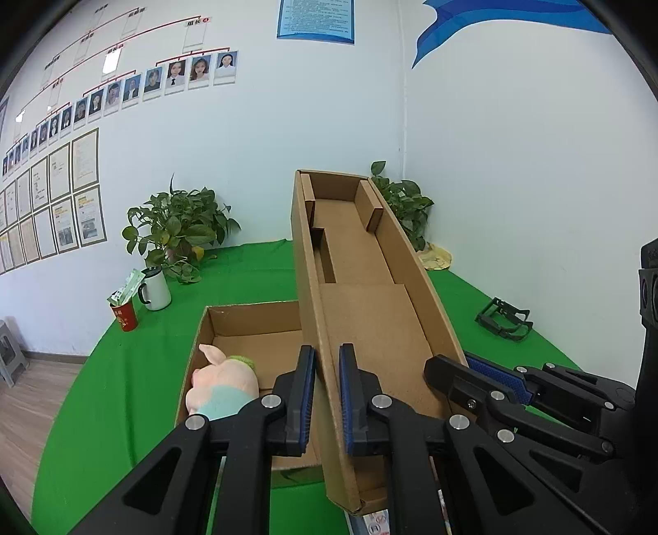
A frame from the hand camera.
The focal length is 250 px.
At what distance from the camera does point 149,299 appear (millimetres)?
Looks like 586 millimetres.
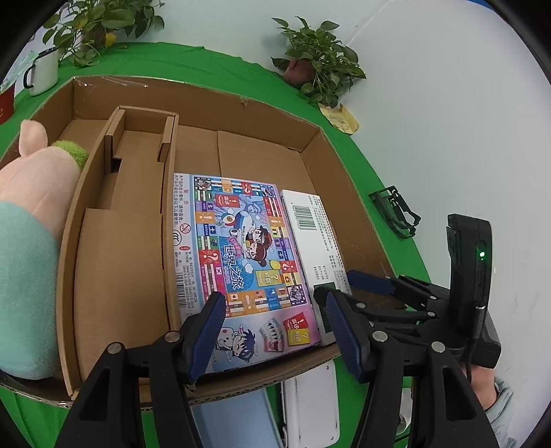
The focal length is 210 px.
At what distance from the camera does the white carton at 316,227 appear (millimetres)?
Looks like 245 millimetres.
